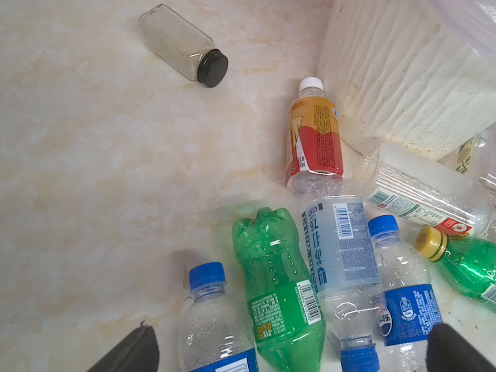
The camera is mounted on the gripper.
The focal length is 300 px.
Query: If the green bottle at column 289, row 323 rolls and bumps the black lid, does the black lid get pushed left or right as the camera sees it?
Result: Left
Query: If the picture were rotated 90 degrees clockwise, would the black lid appear above or below the green bottle at column 289, row 323?
Result: Above
Query: A time-of-flight sensor at the camera times light round trips. Which gives the shorter round trip: the black lid or the green bottle at column 289, row 323?
Result: The green bottle
